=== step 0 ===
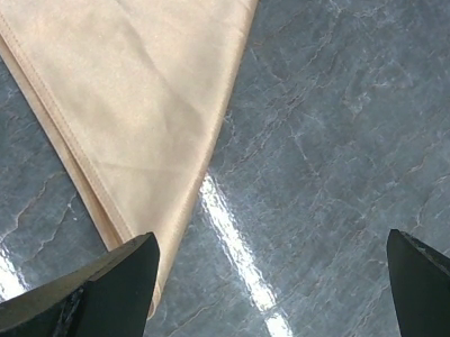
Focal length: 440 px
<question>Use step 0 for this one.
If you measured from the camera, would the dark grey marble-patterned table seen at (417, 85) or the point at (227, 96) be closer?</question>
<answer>point at (227, 96)</answer>
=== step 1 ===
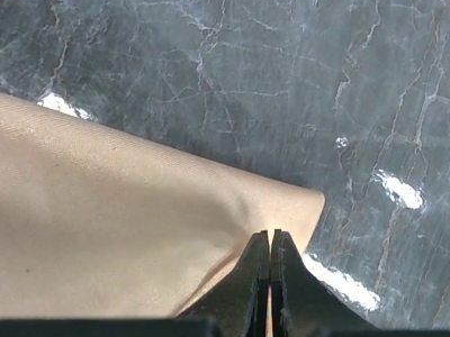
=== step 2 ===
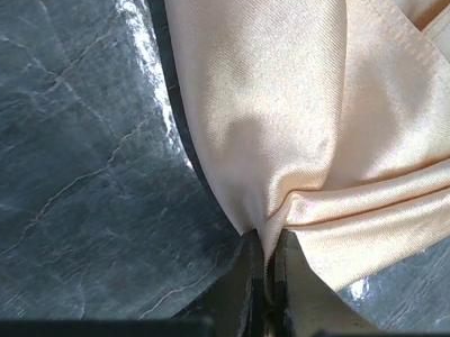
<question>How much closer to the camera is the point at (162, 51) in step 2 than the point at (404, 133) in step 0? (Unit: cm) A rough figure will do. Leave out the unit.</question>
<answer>28</answer>
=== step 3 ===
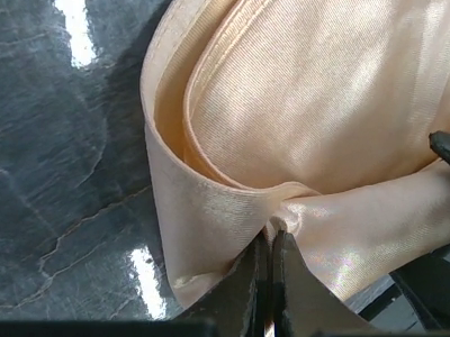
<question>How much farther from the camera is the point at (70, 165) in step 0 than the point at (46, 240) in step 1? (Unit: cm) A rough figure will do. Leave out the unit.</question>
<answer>18</answer>
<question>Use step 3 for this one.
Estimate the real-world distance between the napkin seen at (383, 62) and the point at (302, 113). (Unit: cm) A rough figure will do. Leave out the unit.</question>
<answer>4</answer>
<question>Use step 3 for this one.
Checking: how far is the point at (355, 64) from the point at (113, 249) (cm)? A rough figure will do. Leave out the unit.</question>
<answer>10</answer>
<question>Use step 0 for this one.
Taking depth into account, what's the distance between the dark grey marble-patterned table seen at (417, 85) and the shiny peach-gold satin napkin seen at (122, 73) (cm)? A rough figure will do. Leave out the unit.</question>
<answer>27</answer>
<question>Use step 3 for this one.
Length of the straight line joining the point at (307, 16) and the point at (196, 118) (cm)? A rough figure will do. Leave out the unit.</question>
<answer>4</answer>
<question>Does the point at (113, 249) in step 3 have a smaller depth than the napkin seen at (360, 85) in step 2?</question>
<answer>Yes.</answer>
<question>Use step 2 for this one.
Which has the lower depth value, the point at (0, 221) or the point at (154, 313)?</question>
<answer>point at (0, 221)</answer>
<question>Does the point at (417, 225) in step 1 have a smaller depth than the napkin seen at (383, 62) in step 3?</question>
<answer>No.</answer>
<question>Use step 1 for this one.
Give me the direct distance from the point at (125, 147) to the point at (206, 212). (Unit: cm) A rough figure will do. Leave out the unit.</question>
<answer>4</answer>
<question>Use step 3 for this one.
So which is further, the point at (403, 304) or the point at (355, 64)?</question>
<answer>point at (403, 304)</answer>
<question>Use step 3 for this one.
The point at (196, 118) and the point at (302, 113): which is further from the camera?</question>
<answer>point at (302, 113)</answer>
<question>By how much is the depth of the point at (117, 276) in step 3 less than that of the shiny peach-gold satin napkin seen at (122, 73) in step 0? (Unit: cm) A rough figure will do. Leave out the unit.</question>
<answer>19</answer>
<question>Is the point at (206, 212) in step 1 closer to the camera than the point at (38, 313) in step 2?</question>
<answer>No.</answer>
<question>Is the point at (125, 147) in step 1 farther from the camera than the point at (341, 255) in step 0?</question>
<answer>No.</answer>
